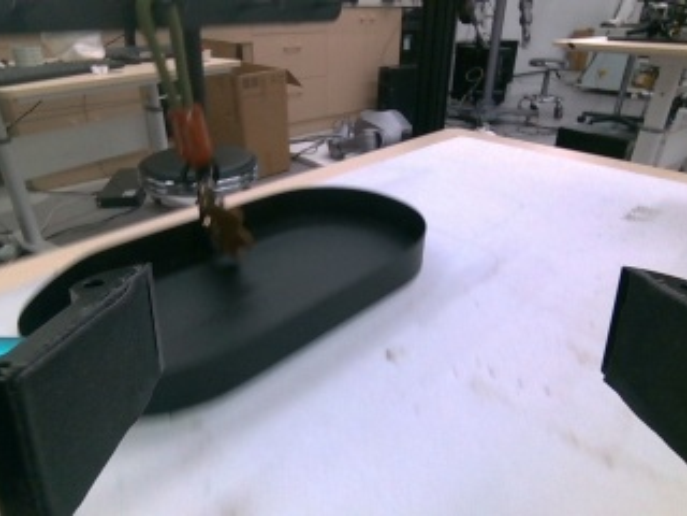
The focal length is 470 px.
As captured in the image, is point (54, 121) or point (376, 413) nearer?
point (376, 413)

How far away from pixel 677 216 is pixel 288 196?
388 millimetres

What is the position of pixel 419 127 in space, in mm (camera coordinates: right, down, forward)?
(256, -438, 1577)

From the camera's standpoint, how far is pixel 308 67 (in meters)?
2.948

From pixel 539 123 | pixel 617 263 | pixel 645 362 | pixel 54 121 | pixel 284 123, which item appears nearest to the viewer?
pixel 645 362

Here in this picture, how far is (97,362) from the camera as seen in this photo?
0.222ft

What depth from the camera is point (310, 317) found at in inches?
10.78

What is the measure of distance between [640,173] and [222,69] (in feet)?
4.633

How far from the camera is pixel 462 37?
3556 mm

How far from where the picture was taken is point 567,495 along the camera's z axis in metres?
0.202

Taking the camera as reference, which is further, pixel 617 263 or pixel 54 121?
pixel 54 121

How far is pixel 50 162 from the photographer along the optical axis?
64.35 inches

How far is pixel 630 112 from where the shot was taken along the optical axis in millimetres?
3621

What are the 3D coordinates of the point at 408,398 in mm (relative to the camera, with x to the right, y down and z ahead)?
(35, 75, 250)

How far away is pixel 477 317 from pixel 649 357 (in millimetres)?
235

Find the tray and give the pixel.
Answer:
(353,267)

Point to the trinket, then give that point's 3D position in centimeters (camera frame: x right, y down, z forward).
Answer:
(222, 228), at (-9.3, -2.2, 35.6)

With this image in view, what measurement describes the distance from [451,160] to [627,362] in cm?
56.0

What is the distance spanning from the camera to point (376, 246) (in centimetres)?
40.3
